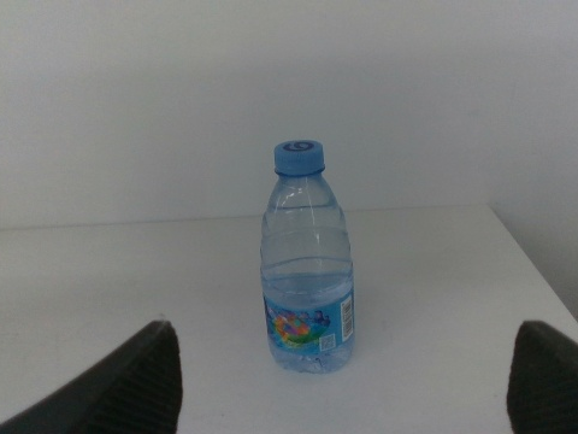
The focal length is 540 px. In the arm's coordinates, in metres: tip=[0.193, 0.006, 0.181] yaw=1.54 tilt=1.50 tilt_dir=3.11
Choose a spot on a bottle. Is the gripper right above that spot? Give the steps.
Bottle: pixel (307, 270)
Where the gripper would land: below the image
Offset right in the image ≈ -0.014 m
Offset up in the image ≈ 0.221 m
Image right, in the arm's axes = (cos(yaw), sin(yaw)) = (cos(1.54), sin(1.54)) = (0.031, 1.000)
Image up, in the arm's axes = (-sin(yaw), cos(yaw)) = (-1.000, 0.031)
Move = offset right * image right + offset up * image up = -0.014 * (0.031, 1.000) + 0.221 * (-1.000, 0.031) = (-0.221, -0.007) m
New position = tip + move = (0.193, 0.006) + (-0.221, -0.007) = (-0.028, -0.001) m
Length of the move = sqrt((-0.221)^2 + (-0.007)^2) = 0.221 m
Lined up (within 0.02 m)? 0.221 >= 0.02, so no
